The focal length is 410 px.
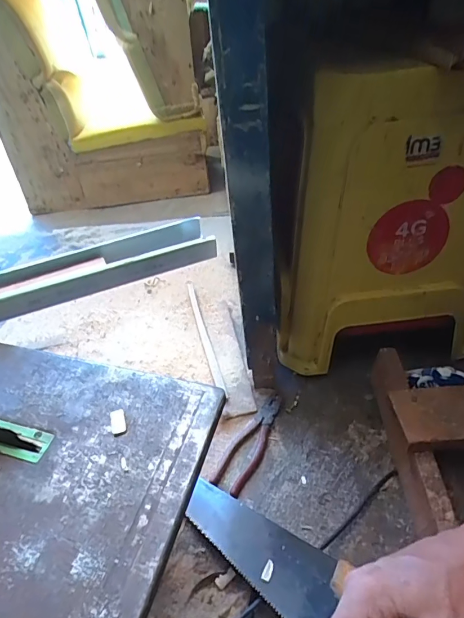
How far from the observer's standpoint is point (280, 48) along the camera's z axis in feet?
1.536

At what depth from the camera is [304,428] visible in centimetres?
67.5

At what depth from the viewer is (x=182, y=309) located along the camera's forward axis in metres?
0.885

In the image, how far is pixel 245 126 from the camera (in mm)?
439

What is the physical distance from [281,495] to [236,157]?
1.531 feet

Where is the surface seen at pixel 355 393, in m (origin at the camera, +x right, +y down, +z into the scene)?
(0.219, 0.151, 0.729)

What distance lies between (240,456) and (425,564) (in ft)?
1.347

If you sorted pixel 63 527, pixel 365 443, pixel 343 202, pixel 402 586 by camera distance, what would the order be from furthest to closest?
pixel 365 443 > pixel 343 202 > pixel 63 527 > pixel 402 586

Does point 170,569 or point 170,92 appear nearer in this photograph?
point 170,569

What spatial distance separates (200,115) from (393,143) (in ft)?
3.066

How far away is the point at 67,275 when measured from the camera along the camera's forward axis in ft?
1.960

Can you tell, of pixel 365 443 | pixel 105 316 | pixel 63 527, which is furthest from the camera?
pixel 105 316

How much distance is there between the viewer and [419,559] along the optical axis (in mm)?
257

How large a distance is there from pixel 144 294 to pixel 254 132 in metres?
0.570

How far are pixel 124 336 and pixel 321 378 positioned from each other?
0.398 metres

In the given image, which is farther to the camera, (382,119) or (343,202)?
(343,202)

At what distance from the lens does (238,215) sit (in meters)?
0.512

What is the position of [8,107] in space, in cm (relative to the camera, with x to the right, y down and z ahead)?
(-68.1, -61.6, 125.1)

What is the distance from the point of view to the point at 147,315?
0.873 meters

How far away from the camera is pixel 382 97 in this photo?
0.486 metres

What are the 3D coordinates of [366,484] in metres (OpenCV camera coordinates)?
(0.196, 0.256, 0.599)

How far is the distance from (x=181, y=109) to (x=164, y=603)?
126.5cm
